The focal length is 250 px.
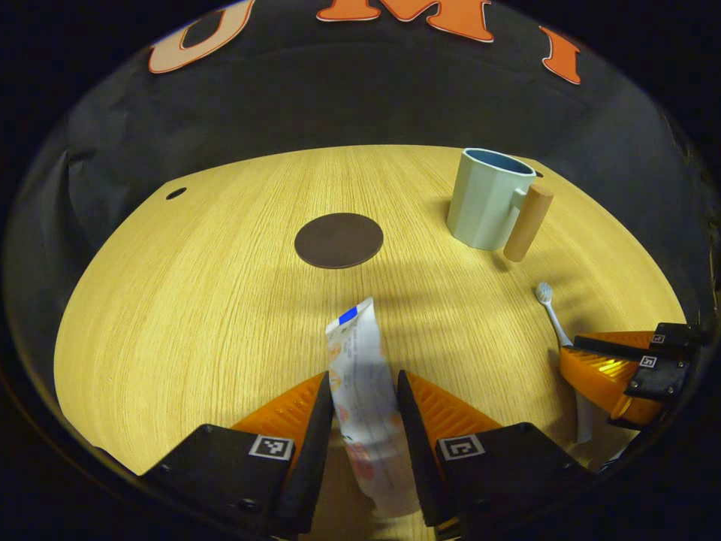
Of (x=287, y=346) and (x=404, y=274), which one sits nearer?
(x=287, y=346)

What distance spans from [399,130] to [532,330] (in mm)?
547

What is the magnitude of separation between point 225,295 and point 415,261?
18.2 centimetres

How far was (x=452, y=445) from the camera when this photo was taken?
0.191 ft

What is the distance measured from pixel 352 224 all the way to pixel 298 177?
18.2 cm

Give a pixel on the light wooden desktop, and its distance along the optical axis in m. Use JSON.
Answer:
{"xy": [184, 315], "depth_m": 0.182}

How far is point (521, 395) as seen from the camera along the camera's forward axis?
0.125 metres

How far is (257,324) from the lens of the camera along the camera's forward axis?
177 millimetres

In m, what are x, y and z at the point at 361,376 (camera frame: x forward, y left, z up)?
(0.122, 0.000, -0.067)

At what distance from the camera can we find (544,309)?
17.6cm

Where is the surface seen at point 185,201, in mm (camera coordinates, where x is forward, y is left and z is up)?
(355, 335, 153)

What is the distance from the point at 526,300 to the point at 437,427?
0.167 m

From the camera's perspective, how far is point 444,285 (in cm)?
20.0

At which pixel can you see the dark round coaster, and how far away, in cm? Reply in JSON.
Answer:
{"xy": [339, 240], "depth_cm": 24.3}

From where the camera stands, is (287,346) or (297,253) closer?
(287,346)

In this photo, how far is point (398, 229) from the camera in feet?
0.837

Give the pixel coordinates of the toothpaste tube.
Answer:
(362, 376)

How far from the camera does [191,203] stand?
1.128ft

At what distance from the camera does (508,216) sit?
195mm

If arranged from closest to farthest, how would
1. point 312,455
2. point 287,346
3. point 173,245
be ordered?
point 312,455, point 287,346, point 173,245
